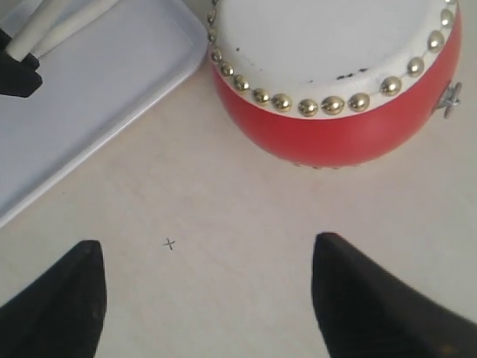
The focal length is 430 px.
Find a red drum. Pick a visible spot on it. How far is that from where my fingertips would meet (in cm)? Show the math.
Where the fingertips would meet: at (206, 269), depth ≈ 12.0 cm
Red drum: at (342, 136), depth ≈ 21.7 cm
Forward = object depth - fingertip depth = 21.7 - 12.0 = 9.7 cm
Right of the fingertips ≈ 7.0 cm
Down from the fingertips ≈ -4.0 cm
Total distance = sqrt(forward^2 + right^2 + down^2) = sqrt(9.7^2 + 7.0^2 + (-4.0)^2) = 12.6 cm
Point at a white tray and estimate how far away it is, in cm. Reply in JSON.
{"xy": [90, 123], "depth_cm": 36.4}
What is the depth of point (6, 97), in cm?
40.5
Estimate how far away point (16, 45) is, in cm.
29.8
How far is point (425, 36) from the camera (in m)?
0.193
